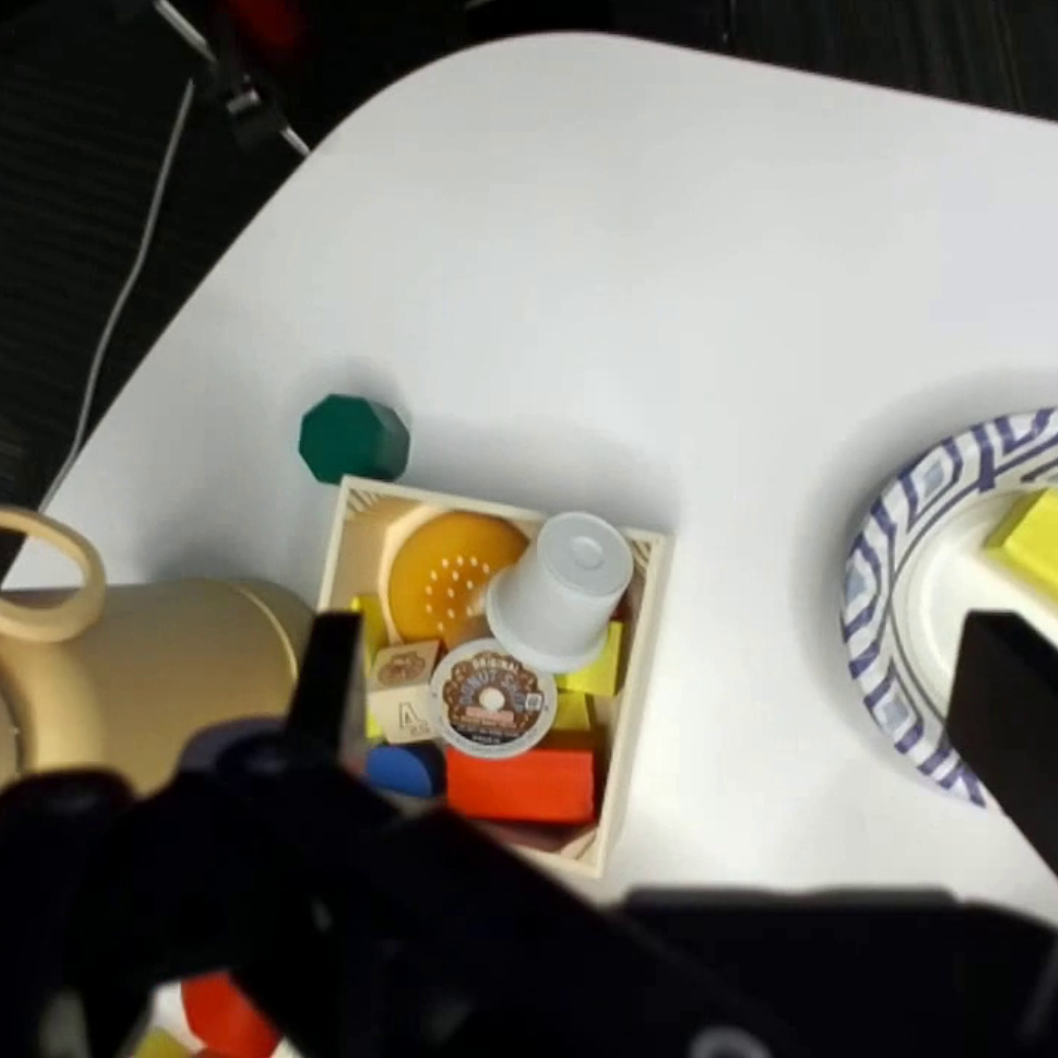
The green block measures 0.034m across.
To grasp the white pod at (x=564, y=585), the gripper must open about 0.040m.
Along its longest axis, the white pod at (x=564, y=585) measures 0.061m.
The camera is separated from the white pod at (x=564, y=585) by 0.392m.
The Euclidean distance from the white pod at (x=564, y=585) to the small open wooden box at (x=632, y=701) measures 0.068m.
